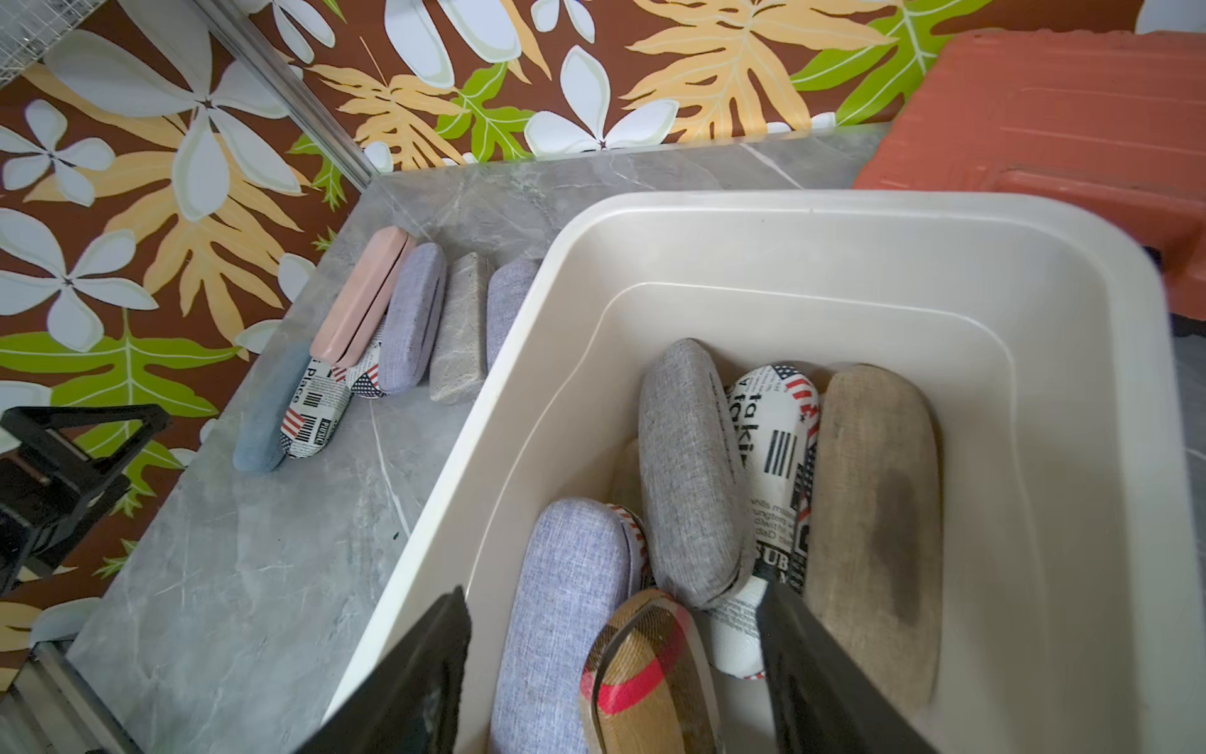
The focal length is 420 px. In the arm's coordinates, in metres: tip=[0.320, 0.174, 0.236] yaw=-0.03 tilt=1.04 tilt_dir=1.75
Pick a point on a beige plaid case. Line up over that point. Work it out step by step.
Beige plaid case: pixel (644, 680)
Spot straight below the gripper: (682, 632)
Gap right in the picture: about -0.015 m
Gap up in the picture: about -0.015 m
Picture right, in the arm's axes = (cos(yaw), sin(yaw)) = (cos(-0.03), sin(-0.03)) = (1.000, -0.030)
Picture up, in the arm's axes = (-sin(yaw), cos(yaw)) = (0.030, 1.000)
Move = gap right * picture right + gap up * picture up = -0.015 * (1.000, -0.030) + (-0.015) * (0.030, 1.000) = (-0.015, -0.015) m
Goal = tip + move = (0.320, 0.174) + (-0.015, -0.015) = (0.305, 0.159) m
Length of the move = sqrt((-0.015)^2 + (-0.015)^2) = 0.021 m
Lined up before moving (within 0.02 m)? 0.021 >= 0.02, so no
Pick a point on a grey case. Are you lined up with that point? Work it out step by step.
Grey case: pixel (690, 471)
Spot straight below the gripper: (682, 632)
Gap right in the picture: about 0.008 m
Gap up in the picture: about 0.066 m
Picture right, in the arm's axes = (cos(yaw), sin(yaw)) = (cos(-0.03), sin(-0.03)) = (1.000, -0.030)
Picture up, in the arm's axes = (-sin(yaw), cos(yaw)) = (0.030, 1.000)
Move = gap right * picture right + gap up * picture up = 0.008 * (1.000, -0.030) + 0.066 * (0.030, 1.000) = (0.010, 0.066) m
Goal = tip + move = (0.320, 0.174) + (0.010, 0.066) = (0.330, 0.240) m
Length of the move = sqrt(0.010^2 + 0.066^2) = 0.067 m
Lined up (within 0.02 m)? 0.067 >= 0.02, so no
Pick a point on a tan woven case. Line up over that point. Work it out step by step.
Tan woven case: pixel (874, 523)
Spot straight below the gripper: (682, 632)
Gap right in the picture: about 0.088 m
Gap up in the picture: about 0.044 m
Picture right, in the arm's axes = (cos(yaw), sin(yaw)) = (cos(-0.03), sin(-0.03)) = (1.000, -0.030)
Picture up, in the arm's axes = (-sin(yaw), cos(yaw)) = (0.030, 1.000)
Move = gap right * picture right + gap up * picture up = 0.088 * (1.000, -0.030) + 0.044 * (0.030, 1.000) = (0.089, 0.041) m
Goal = tip + move = (0.320, 0.174) + (0.089, 0.041) = (0.409, 0.215) m
Length of the move = sqrt(0.089^2 + 0.041^2) = 0.098 m
Lined up before moving (within 0.02 m)? 0.098 >= 0.02, so no
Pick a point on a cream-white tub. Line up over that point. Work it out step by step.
Cream-white tub: pixel (848, 210)
Spot straight below the gripper: (682, 632)
Gap right in the picture: about 0.092 m
Gap up in the picture: about 0.144 m
Picture right, in the arm's axes = (cos(yaw), sin(yaw)) = (cos(-0.03), sin(-0.03)) = (1.000, -0.030)
Picture up, in the arm's axes = (-sin(yaw), cos(yaw)) = (0.030, 1.000)
Move = gap right * picture right + gap up * picture up = 0.092 * (1.000, -0.030) + 0.144 * (0.030, 1.000) = (0.096, 0.141) m
Goal = tip + move = (0.320, 0.174) + (0.096, 0.141) = (0.416, 0.315) m
Length of the move = sqrt(0.096^2 + 0.141^2) = 0.171 m
Lined up before moving (within 0.02 m)? 0.171 >= 0.02, so no
